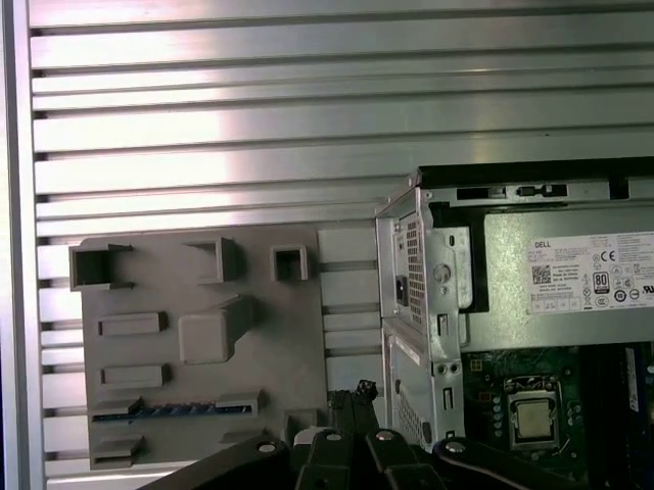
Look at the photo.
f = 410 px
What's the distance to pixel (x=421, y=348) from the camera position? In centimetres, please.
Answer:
Its depth is about 23.7 cm.
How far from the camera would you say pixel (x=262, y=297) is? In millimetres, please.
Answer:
Close to 371 mm.
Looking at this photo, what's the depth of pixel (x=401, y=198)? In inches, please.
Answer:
Pixel (x=401, y=198) sits about 10.4 in away.
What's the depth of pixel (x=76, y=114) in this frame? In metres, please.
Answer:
That's 0.381 m.
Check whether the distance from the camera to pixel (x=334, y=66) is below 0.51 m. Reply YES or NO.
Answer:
YES
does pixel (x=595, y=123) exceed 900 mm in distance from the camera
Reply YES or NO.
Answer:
NO
